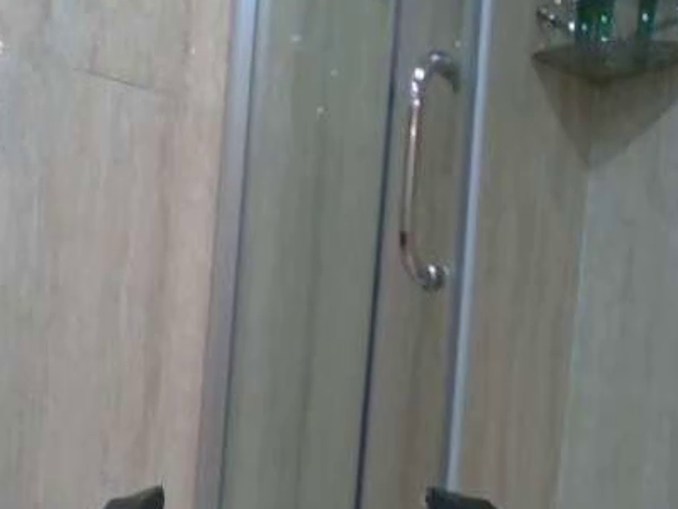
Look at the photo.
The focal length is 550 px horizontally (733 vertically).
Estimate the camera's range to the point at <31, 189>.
~74.5 centimetres
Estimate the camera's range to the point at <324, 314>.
~99.7 centimetres
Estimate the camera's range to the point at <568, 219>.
~133.4 centimetres
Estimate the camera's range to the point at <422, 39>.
~56.5 centimetres
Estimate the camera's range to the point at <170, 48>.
~85.2 centimetres
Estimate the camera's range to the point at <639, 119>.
~129.0 centimetres
